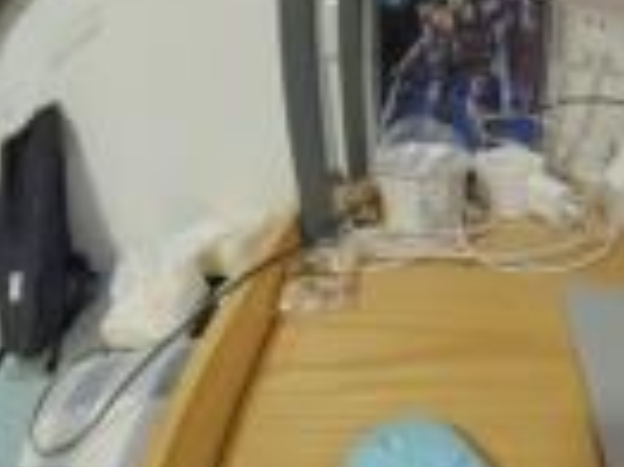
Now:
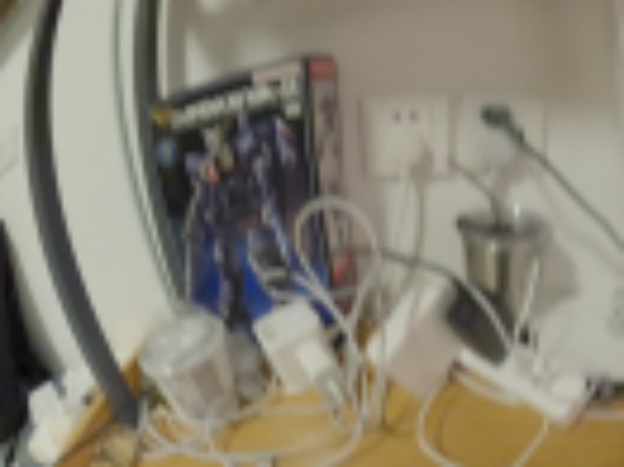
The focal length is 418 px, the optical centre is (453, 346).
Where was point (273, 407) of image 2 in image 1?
[501, 226]
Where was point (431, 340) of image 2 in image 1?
out of view
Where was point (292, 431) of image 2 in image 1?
[532, 243]
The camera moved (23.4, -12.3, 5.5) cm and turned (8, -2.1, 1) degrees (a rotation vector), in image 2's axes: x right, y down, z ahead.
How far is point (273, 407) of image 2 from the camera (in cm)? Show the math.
In image 1: (501, 226)
Lens distortion: too large to triangulate
Estimated depth: about 37.2 cm
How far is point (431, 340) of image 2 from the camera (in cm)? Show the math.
In image 1: out of view, so can't triangulate
Estimated depth: about 34.9 cm
